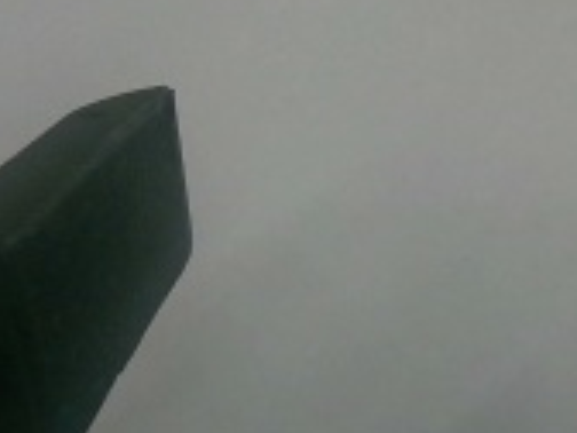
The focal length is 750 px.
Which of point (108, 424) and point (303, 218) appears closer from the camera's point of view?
point (108, 424)

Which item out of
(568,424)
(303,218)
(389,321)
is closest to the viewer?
(568,424)

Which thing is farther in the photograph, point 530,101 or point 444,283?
point 530,101

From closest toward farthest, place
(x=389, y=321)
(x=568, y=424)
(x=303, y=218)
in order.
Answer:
(x=568, y=424) → (x=389, y=321) → (x=303, y=218)

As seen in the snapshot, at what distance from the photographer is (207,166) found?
19.2 cm

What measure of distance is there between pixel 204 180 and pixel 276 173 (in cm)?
1.7

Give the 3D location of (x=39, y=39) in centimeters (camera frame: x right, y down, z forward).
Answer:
(-7.2, -5.3, 23.4)

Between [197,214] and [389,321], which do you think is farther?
[197,214]

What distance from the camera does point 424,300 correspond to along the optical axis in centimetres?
15.9

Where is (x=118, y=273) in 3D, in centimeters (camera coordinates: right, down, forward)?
(-1.8, 0.6, 8.9)

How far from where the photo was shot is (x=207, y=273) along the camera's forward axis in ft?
0.564

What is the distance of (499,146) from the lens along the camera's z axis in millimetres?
182

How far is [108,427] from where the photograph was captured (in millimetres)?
153

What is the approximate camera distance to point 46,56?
0.749 ft

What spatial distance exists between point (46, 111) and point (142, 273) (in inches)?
5.15

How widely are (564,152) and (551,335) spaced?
5.2 cm

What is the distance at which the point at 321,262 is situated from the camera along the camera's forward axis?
16.9cm

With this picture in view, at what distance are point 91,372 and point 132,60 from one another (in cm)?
15.2

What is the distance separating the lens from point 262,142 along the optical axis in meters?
0.195

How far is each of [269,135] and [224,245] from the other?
3.5cm

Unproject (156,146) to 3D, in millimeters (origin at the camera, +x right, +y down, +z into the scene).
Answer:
(-16, -9, 97)

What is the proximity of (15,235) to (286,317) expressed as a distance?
9.4cm

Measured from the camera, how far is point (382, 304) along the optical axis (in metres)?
0.160
